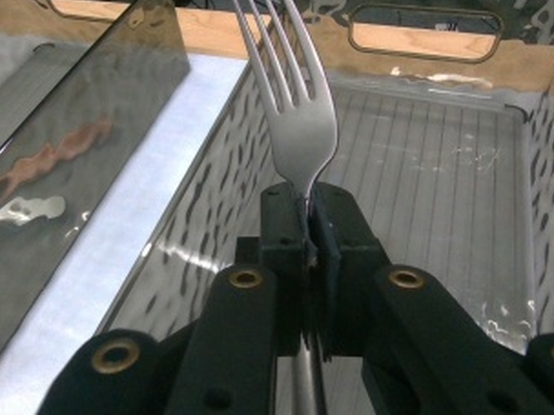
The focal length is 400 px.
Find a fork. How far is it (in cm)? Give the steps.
Position in the image: (303, 121)
Opposite edges: (265, 106), (329, 90)
Apparent size = sqrt((329 - 265)^2 + (106 - 90)^2) = 66 px
Physical size ≈ 1.7 cm
Depth = focal length * physical size / apparent size = 400 * 1.7 / 66 = 10.3 cm
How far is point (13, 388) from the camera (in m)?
0.184
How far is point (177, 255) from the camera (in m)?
0.153
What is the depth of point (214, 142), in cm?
16.3
